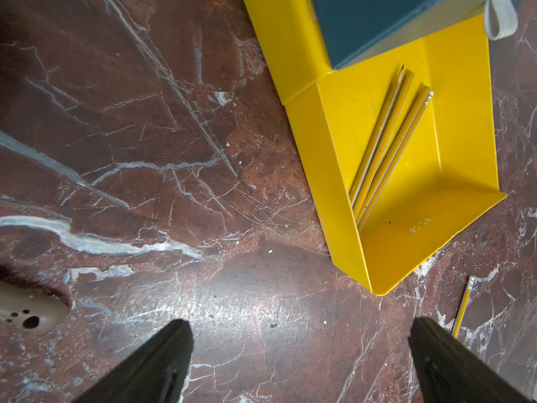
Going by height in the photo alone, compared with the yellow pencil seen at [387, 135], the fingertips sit lower.
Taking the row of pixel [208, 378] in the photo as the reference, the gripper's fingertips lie above it.
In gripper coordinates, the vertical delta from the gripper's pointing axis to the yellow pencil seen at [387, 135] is 3.6 cm up.
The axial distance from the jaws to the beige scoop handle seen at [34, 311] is 3.1 cm.
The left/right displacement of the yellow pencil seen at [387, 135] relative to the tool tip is 9.1 cm right.
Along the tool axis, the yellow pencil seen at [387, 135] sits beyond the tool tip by 18.0 cm.
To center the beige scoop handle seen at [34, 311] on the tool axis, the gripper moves 15.7 cm left and 2.8 cm down.
